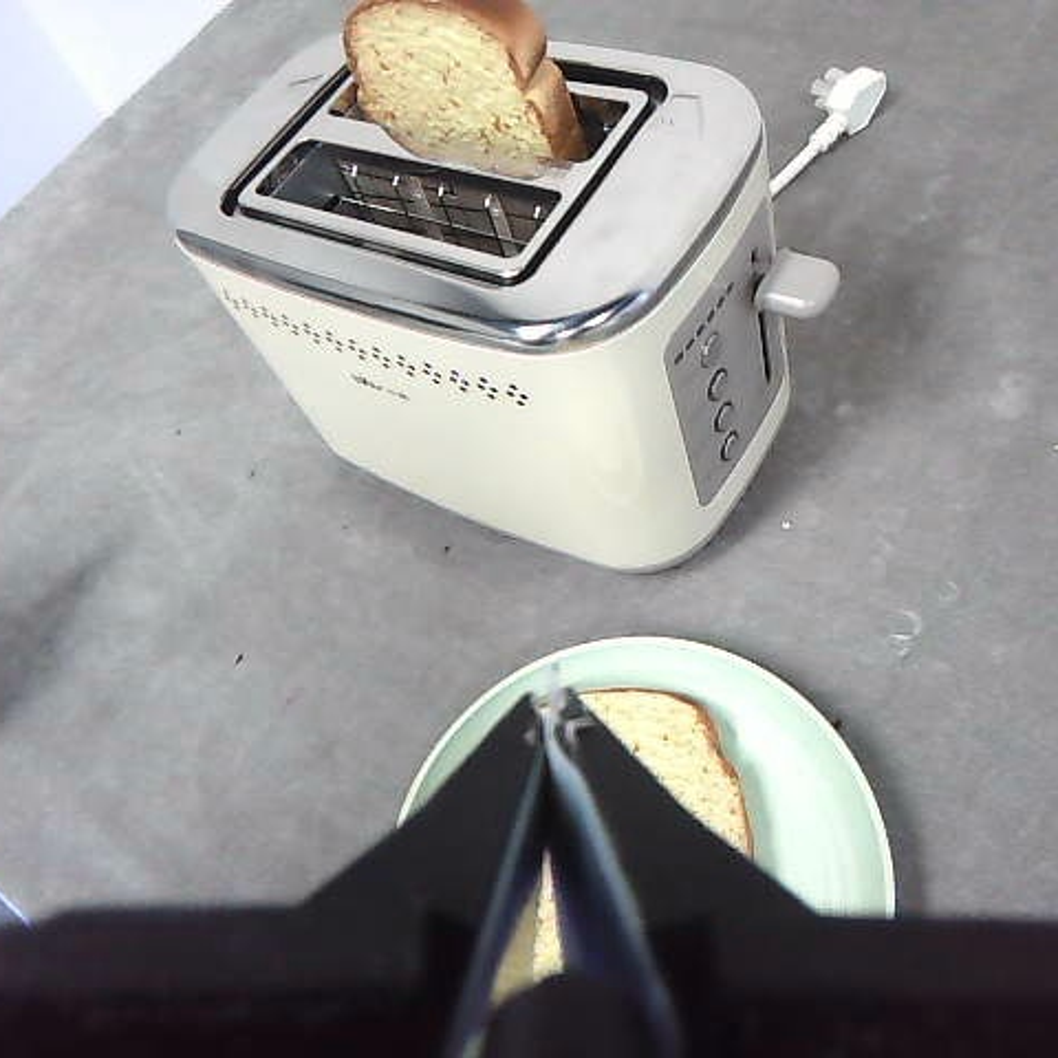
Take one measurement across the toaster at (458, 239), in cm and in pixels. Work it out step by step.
Actual size ≈ 28.7 cm
Endpoints: (208, 140), (787, 371)
Apparent size = √((787 - 208)² + (371 - 140)²) = 623 px
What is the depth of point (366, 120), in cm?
46.1
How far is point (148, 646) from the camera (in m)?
0.549
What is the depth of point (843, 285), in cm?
55.9
